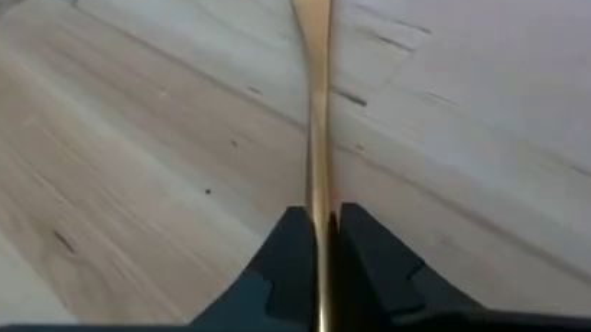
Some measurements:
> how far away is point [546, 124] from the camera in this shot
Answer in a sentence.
That's 9.5 cm.
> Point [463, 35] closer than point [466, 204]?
no
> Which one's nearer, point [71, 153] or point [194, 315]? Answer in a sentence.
Point [194, 315] is closer.
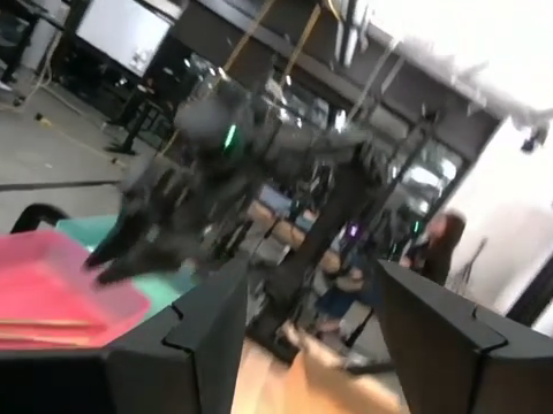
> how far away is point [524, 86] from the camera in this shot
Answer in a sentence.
That's 375.8 cm.
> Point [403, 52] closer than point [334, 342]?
no
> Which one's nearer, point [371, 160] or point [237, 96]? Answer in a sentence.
Point [237, 96] is closer.
